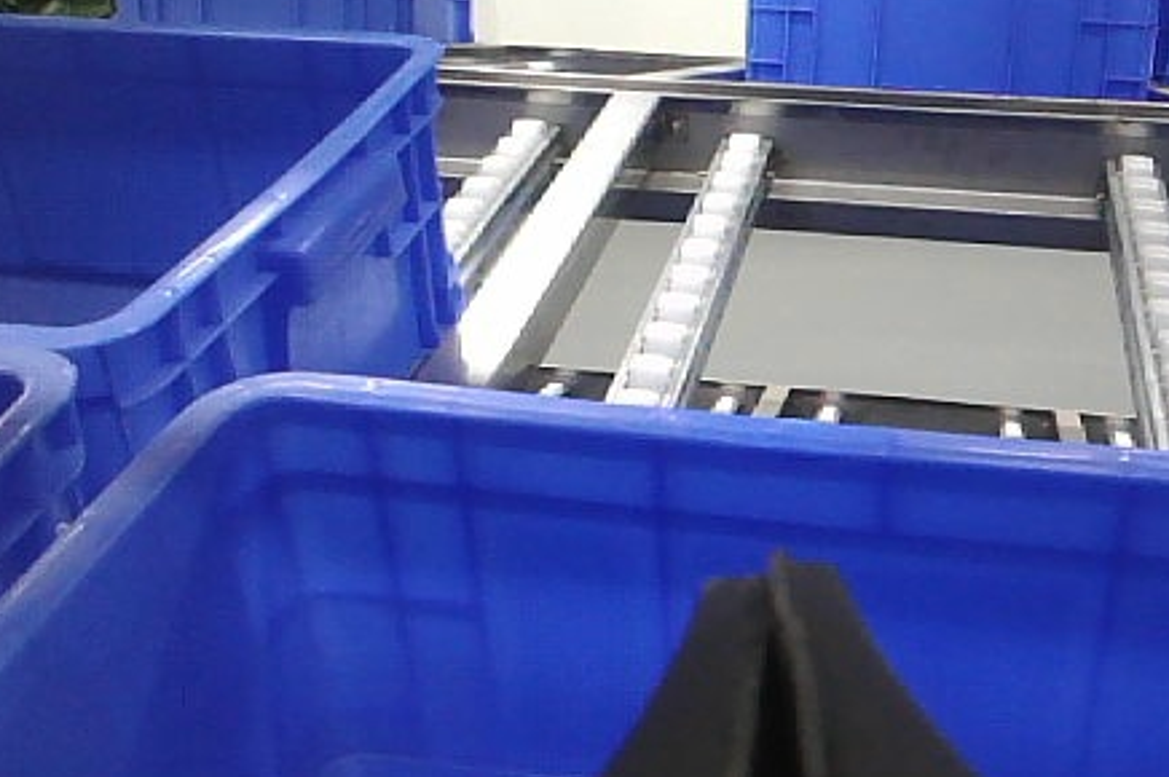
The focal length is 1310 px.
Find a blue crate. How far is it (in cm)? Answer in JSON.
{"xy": [856, 9], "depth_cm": 121.1}
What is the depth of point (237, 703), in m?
0.409
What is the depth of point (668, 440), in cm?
38.2
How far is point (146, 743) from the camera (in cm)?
36.4
